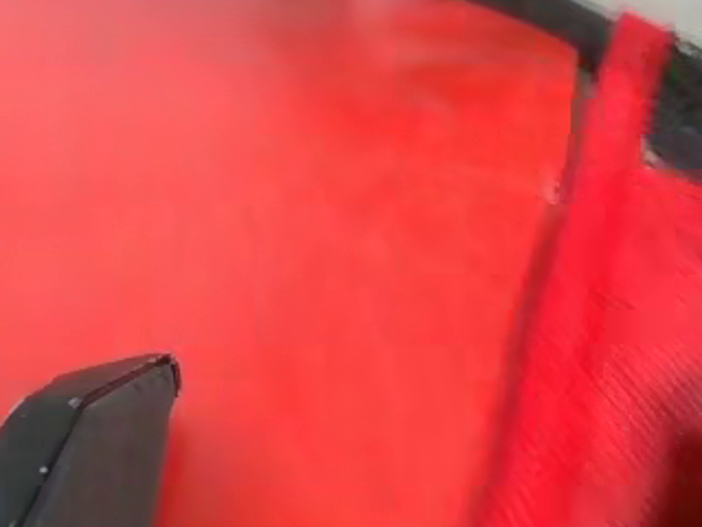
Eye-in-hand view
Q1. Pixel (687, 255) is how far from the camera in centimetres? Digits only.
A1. 12.7

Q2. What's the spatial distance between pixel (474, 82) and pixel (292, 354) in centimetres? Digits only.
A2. 6.8

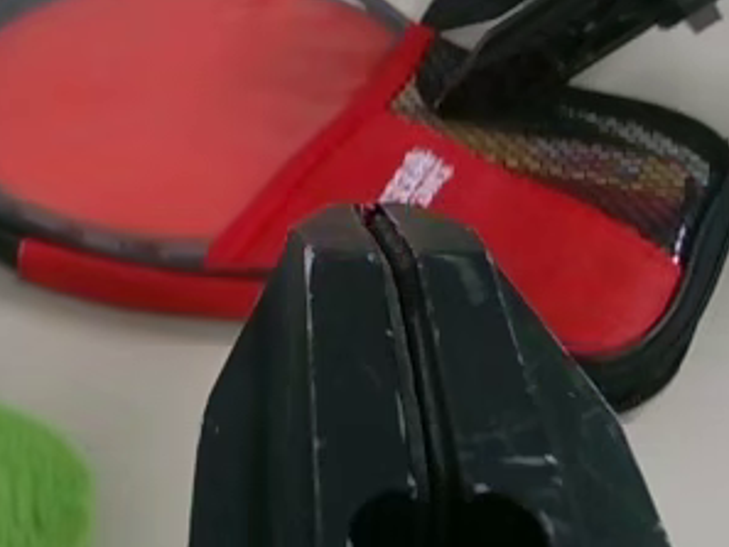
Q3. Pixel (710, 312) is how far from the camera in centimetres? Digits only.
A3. 28.1

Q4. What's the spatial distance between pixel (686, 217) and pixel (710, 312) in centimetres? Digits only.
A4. 2.7

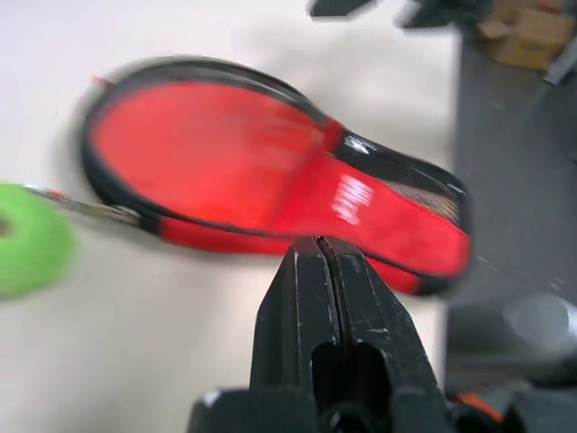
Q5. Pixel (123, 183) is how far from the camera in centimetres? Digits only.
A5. 19.7

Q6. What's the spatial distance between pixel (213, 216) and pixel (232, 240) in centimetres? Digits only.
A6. 2.5

